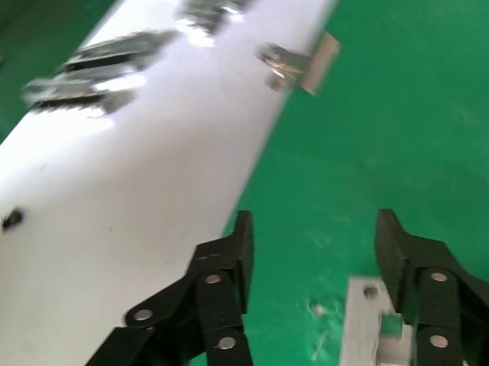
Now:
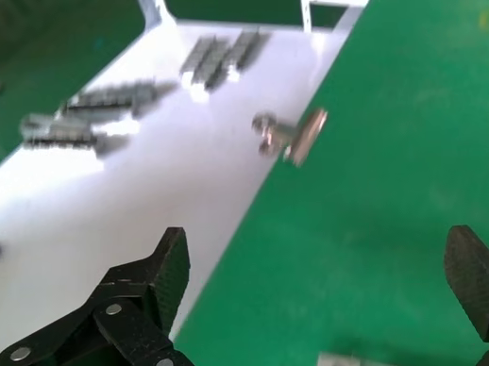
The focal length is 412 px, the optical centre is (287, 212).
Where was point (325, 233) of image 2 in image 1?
[345, 161]
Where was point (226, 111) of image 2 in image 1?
[229, 54]
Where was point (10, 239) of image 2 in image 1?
[31, 203]
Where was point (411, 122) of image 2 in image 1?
[427, 38]
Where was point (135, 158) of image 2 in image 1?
[143, 112]
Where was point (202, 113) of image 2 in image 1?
[205, 59]
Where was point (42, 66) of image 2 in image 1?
[37, 36]
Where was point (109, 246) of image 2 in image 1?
[127, 200]
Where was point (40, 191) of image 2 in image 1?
[52, 153]
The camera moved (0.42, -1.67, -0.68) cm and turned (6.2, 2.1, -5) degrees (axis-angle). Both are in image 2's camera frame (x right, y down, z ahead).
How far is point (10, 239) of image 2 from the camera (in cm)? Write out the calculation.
In image 1: (31, 203)
Lens distortion: small
With the camera's turn undone = (31, 203) rotated by (-6.2, -2.1, 5) degrees = (9, 224)
Shift in y = 224 - 239 = -15 px
Pixels from centre = 224 - 212 = 12 px
Depth = (focal length * move down - pixels from centre * move ahead) / shift = (412 * (-1.67) - 12 * (-0.68)) / (-15) = (-688.04 - (-8.16)) / (-15) = -679.88 / (-15) = 45.3 cm
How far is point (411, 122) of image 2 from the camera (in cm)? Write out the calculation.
In image 1: (427, 38)
Lens distortion: small
With the camera's turn undone = (427, 38) rotated by (-6.2, -2.1, 5) degrees = (418, 101)
Shift in y = 101 - 122 = -21 px
Pixels from centre = 101 - 212 = -111 px
Depth = (focal length * move down - pixels from centre * move ahead) / shift = (412 * (-1.67) - (-111) * (-0.68)) / (-21) = (-688.04 - 75.48) / (-21) = -763.52 / (-21) = 36.4 cm
